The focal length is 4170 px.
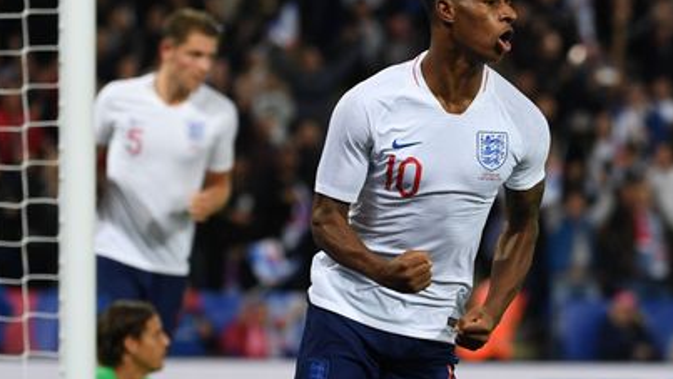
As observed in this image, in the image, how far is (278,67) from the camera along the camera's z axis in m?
43.1

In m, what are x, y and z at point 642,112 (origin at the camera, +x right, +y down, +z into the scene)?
(3.22, -0.81, 43.95)

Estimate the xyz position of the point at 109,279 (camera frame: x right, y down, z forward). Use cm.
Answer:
(-117, 46, 2144)

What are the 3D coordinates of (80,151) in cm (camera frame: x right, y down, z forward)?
(-108, -16, 1774)

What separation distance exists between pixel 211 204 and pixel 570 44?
78.7ft

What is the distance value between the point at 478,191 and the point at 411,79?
40cm

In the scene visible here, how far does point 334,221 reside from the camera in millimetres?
12661

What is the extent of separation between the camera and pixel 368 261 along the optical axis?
1254 cm

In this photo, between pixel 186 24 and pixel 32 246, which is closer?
pixel 186 24

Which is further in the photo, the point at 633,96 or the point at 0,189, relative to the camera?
the point at 633,96

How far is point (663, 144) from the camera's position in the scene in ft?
138

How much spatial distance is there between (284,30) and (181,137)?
23.5m

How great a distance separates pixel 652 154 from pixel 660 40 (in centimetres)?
306

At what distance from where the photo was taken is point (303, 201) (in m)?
39.9

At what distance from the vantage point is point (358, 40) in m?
43.8

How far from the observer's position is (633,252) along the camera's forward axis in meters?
40.0

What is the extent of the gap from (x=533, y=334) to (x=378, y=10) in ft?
25.3

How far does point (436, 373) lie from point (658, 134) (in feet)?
102

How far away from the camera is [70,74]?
17.7 metres

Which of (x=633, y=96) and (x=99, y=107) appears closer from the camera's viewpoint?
(x=99, y=107)

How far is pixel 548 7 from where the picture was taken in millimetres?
45362

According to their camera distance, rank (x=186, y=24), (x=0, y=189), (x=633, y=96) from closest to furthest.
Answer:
(x=186, y=24), (x=0, y=189), (x=633, y=96)

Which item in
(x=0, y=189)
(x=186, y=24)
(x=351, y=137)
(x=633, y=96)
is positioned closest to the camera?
(x=351, y=137)
